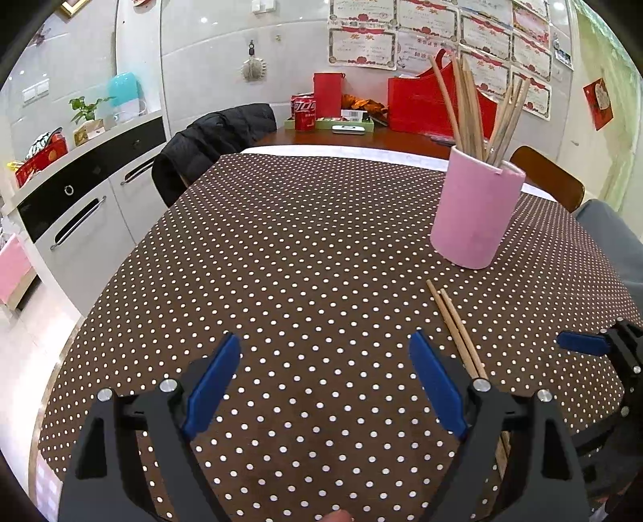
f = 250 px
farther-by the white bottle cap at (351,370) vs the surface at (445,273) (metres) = Not visible
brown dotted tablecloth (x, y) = (302,249)
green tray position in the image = (350,125)
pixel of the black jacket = (209,141)
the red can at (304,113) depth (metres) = 0.624
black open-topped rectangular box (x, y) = Not in view
